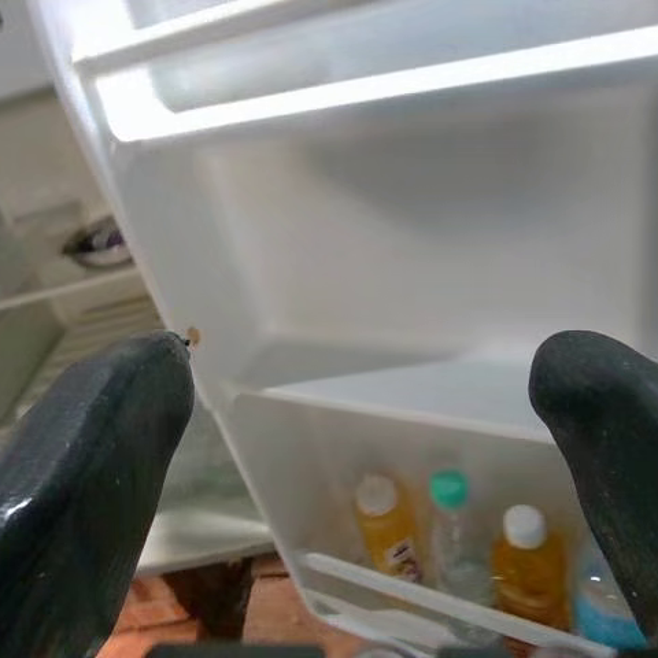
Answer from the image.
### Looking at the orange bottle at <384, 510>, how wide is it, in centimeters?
5.0 centimeters

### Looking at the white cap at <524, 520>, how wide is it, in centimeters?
3.1 centimeters

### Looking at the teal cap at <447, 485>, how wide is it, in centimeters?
3.2 centimeters

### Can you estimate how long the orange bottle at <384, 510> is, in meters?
0.103 meters

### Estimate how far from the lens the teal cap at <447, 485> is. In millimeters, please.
455 millimeters

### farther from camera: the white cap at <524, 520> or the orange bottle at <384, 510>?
the orange bottle

